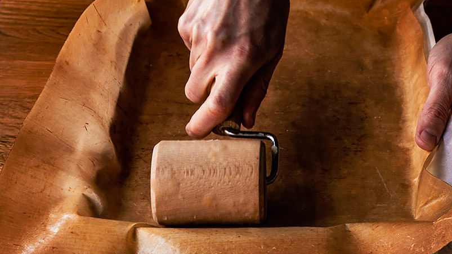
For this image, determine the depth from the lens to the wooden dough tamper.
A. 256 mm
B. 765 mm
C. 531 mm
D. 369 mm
B. 765 mm
